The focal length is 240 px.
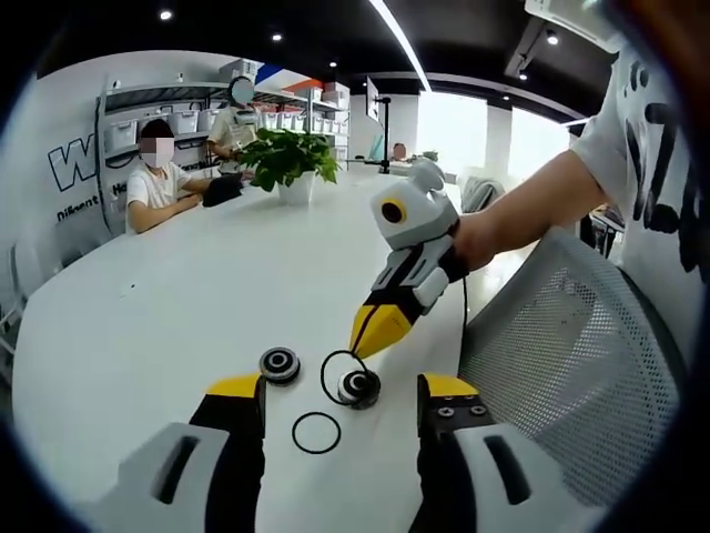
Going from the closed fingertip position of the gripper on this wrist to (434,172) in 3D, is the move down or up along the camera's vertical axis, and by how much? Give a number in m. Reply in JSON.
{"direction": "up", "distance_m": 0.153}

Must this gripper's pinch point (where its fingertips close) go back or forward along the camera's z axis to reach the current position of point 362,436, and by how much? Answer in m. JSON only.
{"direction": "forward", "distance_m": 0.058}

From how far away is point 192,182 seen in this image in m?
0.869

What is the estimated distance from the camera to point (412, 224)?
217 mm

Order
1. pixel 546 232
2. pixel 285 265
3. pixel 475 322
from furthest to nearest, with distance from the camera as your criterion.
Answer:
pixel 285 265 > pixel 475 322 > pixel 546 232

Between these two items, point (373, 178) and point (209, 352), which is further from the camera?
point (373, 178)

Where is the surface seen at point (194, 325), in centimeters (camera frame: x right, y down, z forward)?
(-22.7, 7.9, 27.8)

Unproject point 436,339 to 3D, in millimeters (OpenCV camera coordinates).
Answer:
(110, 88, 283)

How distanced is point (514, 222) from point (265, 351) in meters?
0.336

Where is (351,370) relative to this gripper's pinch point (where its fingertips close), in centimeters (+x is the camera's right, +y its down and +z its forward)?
(-0.5, 5.0, 12.5)

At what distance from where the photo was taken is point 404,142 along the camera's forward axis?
14.988 feet

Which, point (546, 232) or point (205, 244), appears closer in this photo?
point (546, 232)

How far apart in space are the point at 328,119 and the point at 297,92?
3.445 feet

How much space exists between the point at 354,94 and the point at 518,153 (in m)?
3.992

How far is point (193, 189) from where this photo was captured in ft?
2.889

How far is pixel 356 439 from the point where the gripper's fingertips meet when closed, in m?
0.107

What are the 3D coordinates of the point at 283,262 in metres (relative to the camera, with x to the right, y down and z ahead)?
(-0.135, -0.017, 0.448)

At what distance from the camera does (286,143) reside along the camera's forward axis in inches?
28.31

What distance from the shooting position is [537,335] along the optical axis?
18.5 centimetres

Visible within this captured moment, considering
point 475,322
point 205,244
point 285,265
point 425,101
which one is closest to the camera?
point 475,322

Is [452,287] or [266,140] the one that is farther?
[266,140]

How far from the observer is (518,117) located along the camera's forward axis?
3.256 m

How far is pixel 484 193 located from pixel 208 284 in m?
0.859

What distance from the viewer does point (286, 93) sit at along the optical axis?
2.454 metres

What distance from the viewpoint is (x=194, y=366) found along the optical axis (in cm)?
21.8

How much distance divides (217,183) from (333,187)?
0.584 meters

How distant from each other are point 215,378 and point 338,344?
0.153m
